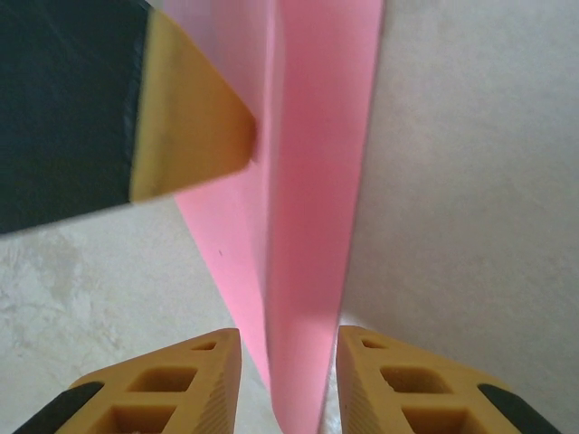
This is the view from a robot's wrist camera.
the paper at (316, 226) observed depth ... 113 millimeters
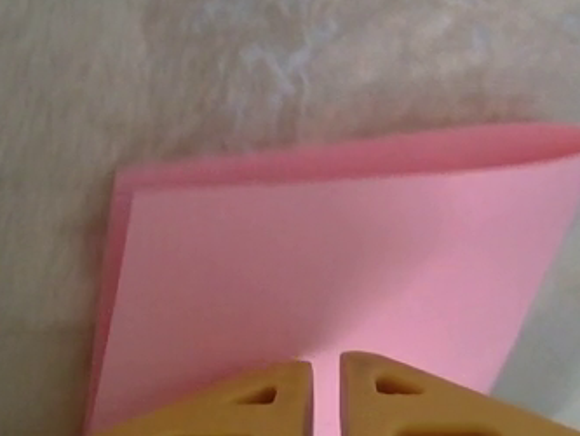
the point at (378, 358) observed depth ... 90 millimeters
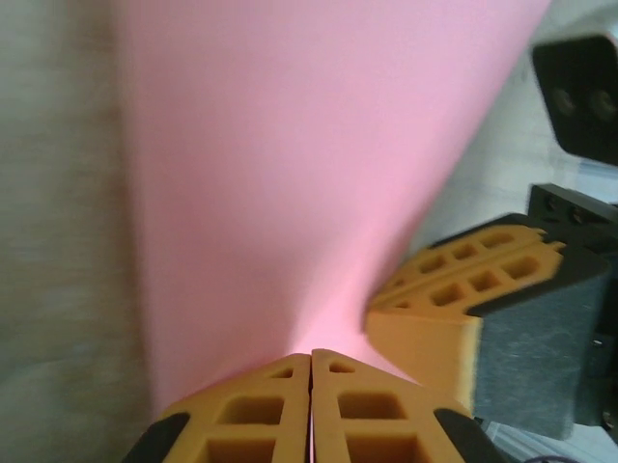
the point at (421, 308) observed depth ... 118 millimeters
